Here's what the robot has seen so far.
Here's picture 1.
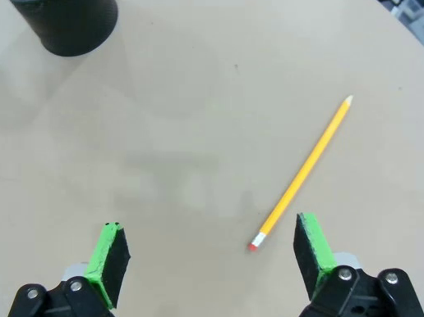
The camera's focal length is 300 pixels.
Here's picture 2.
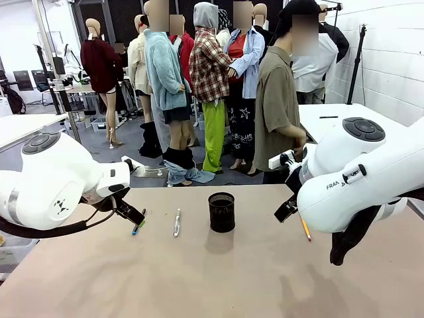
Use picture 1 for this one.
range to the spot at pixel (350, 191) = 273 millimeters
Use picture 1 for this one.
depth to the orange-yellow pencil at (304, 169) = 263 millimeters
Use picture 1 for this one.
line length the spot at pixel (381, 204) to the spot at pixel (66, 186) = 308 millimeters
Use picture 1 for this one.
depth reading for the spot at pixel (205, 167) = 252 millimeters
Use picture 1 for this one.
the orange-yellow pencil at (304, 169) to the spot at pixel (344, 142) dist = 56 millimeters
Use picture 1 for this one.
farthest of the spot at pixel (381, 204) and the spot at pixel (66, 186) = the spot at pixel (381, 204)
